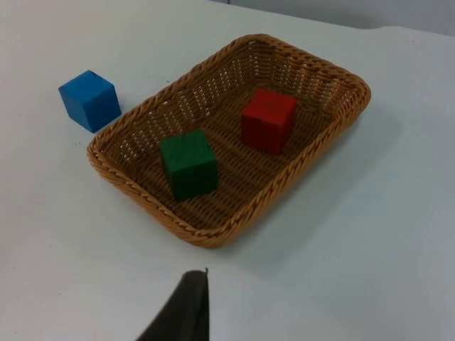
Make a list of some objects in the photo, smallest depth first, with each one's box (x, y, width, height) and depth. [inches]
1. green cube: [159, 130, 59, 71], 17.4 in
2. red cube: [242, 89, 54, 65], 18.8 in
3. blue cube: [58, 70, 63, 63], 20.8 in
4. brown wicker basket: [87, 35, 283, 213], 22.0 in

